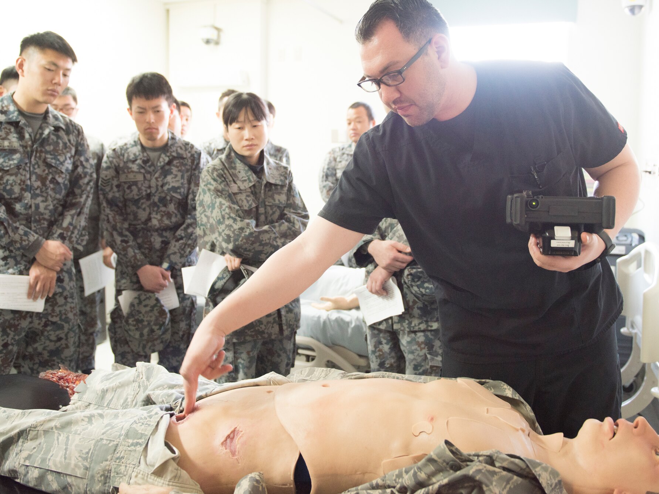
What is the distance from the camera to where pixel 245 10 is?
531cm

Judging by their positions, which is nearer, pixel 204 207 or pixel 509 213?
pixel 509 213

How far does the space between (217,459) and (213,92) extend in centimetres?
490

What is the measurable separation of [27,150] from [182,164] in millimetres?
703

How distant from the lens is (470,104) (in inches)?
47.8

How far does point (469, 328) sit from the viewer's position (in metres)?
1.28

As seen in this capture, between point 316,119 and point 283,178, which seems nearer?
point 283,178

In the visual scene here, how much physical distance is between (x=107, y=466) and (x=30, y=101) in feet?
5.90

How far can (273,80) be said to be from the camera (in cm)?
539

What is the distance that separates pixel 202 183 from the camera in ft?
7.33

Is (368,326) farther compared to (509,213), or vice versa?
(368,326)

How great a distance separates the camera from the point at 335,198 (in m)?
1.27

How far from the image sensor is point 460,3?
4424mm

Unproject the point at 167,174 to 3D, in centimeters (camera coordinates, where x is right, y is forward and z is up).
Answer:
(-82, 268, 37)

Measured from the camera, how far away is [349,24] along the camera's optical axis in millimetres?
4942

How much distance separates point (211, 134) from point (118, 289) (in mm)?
3248

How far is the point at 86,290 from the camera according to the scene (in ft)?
8.64

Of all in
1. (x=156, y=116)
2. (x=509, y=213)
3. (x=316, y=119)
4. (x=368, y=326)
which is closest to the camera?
(x=509, y=213)

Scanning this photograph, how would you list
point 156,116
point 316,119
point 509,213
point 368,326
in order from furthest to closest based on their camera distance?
point 316,119
point 156,116
point 368,326
point 509,213

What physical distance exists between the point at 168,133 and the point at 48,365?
128 centimetres

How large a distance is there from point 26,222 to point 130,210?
0.49 meters

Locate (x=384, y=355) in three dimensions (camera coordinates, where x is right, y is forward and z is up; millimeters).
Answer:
(226, 2151, -440)

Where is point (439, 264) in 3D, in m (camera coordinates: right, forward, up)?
(0.27, 1.29, -0.04)
